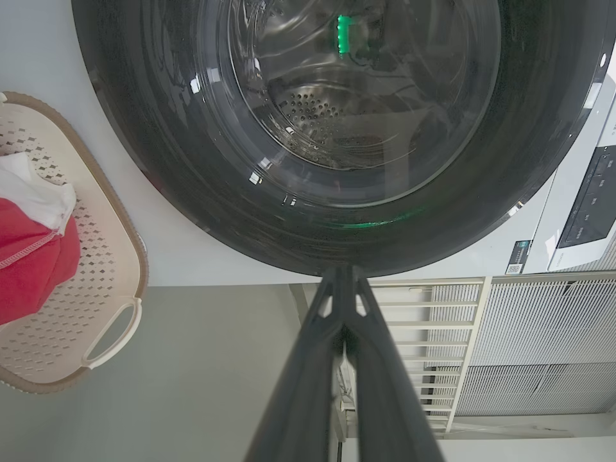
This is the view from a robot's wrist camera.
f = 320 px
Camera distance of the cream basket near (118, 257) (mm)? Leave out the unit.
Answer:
464
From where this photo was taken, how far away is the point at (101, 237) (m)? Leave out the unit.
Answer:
0.45
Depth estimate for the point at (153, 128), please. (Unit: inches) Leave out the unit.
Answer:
13
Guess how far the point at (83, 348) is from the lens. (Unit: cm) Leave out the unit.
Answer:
39
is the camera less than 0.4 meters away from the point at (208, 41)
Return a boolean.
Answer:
True
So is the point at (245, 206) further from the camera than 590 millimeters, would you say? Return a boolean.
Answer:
False
